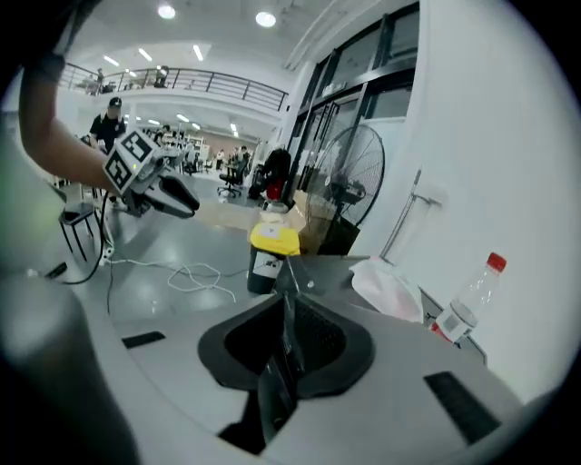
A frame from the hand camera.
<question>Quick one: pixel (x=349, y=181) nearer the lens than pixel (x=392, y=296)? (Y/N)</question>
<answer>N</answer>
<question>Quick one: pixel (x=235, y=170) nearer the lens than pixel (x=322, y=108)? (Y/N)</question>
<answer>N</answer>
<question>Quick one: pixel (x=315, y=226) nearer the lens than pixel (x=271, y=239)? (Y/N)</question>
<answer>N</answer>
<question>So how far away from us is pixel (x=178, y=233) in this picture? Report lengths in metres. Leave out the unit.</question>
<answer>1.50</answer>
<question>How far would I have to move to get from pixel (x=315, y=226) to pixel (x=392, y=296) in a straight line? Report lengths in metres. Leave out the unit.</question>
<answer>1.20</answer>
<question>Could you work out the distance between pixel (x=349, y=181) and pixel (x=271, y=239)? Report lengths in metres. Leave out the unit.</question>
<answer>0.67</answer>
